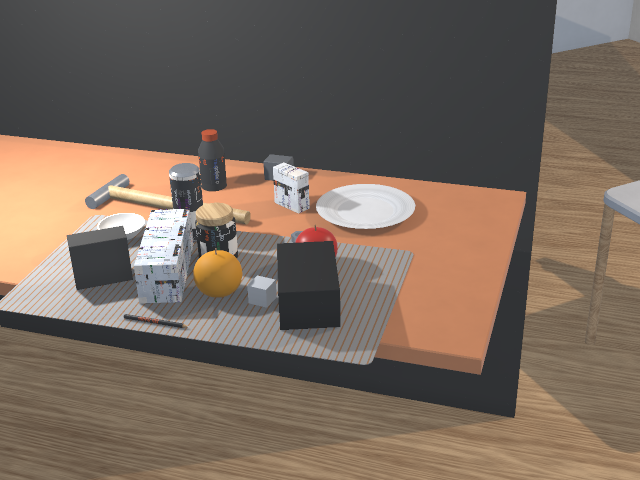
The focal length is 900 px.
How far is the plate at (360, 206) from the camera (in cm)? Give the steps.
True size ≈ 18.2 cm
Edges: (316, 206), (414, 206)
Apparent size = 414 - 316 = 98 px
Distance = focal length × true size / apparent size = 900 × 18.2 / 98 = 167.1 cm
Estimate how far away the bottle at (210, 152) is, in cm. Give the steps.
True size ≈ 12.1 cm
Edges: (208, 129), (214, 190)
Apparent size = √((214 - 208)² + (190 - 129)²) = 61 px
Distance = focal length × true size / apparent size = 900 × 12.1 / 61 = 178.5 cm
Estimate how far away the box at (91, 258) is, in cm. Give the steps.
True size ≈ 9.1 cm
Edges: (71, 262), (128, 252)
Apparent size = √((128 - 71)² + (262 - 252)²) = 58 px
Distance = focal length × true size / apparent size = 900 × 9.1 / 58 = 141.2 cm
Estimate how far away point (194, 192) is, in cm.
155.4
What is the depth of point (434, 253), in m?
1.545
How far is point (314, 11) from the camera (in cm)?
189.0
